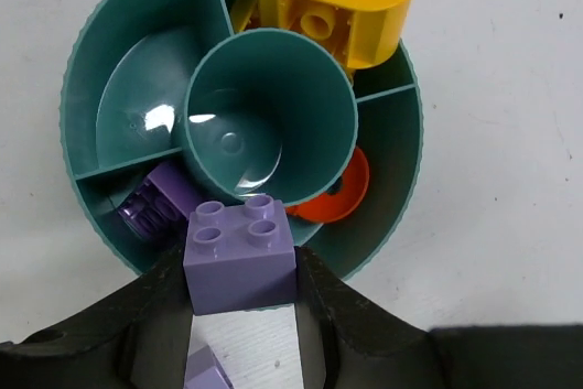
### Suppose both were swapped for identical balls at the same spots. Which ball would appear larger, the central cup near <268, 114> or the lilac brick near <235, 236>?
the lilac brick

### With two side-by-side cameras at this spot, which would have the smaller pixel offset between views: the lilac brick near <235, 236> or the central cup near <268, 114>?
the central cup

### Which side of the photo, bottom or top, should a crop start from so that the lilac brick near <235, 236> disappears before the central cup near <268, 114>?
bottom

